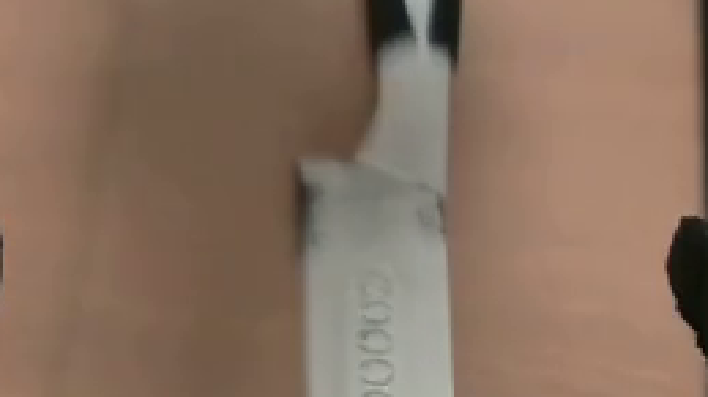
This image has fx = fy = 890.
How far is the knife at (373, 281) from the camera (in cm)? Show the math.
Real span: about 4.5 cm
Edges: (304, 281), (446, 282)
Span in the image = sqrt((446 - 304)^2 + (282 - 281)^2) = 142 px
Depth = focal length * real span / span in the image = 890 * 4.5 / 142 = 28.2 cm
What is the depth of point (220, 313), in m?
0.288
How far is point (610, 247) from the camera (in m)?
0.295
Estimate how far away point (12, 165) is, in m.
0.305
